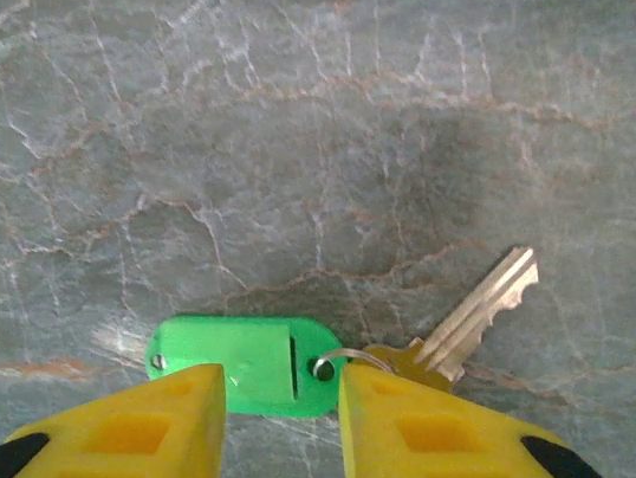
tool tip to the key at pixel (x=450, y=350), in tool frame right by 3.5 centimeters, then up by 0.4 centimeters, then forward by 0.5 centimeters
